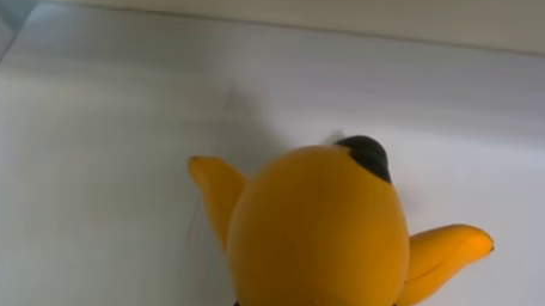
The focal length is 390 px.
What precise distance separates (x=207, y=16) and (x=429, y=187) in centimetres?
17.2

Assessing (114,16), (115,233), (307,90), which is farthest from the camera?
(114,16)

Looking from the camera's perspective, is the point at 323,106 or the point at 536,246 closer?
the point at 536,246

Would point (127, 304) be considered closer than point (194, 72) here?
Yes

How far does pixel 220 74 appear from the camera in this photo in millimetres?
230

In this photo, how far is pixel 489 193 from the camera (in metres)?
0.184

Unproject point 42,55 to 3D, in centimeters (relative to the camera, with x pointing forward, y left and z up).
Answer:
(25.0, 14.5, 6.2)

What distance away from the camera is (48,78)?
0.242m

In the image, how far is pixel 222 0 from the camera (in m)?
0.237

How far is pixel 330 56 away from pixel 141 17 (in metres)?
0.127

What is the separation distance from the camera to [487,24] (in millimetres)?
205

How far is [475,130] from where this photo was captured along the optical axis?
198 millimetres

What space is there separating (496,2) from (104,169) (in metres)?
0.223

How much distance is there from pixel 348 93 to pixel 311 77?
2.4cm

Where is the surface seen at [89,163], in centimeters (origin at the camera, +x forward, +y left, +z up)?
(21.3, 9.9, -0.5)

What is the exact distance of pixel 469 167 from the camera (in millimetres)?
190

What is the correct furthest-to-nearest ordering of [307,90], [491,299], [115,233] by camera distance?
[307,90] → [115,233] → [491,299]

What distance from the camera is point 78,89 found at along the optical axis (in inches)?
9.29

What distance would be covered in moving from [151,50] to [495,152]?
0.206 m

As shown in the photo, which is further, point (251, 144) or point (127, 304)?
point (251, 144)

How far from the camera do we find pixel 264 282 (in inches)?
2.99

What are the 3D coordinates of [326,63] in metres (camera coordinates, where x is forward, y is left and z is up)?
(0.226, -0.032, 0.052)

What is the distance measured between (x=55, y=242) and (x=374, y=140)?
16.9cm
